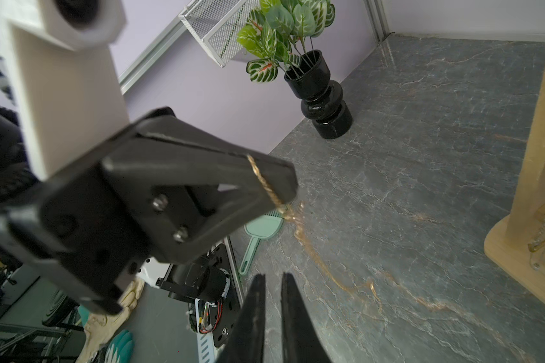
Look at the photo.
### Q: lateral offset of the potted plant near (291, 18) from the end effector's fingertips.
1) left: 3.5 centimeters
2) right: 3.5 centimeters
2) right: 3.5 centimeters

### From the hand camera, give the potted plant near (291, 18)'s vertical offset from the gripper centerline.
1) down: 13.5 centimeters
2) up: 13.5 centimeters
2) up: 13.5 centimeters

### Is the potted plant near (291, 18) still farther away than 20 centimeters along the line the tool tip is pointing?
1) Yes
2) No
1) Yes

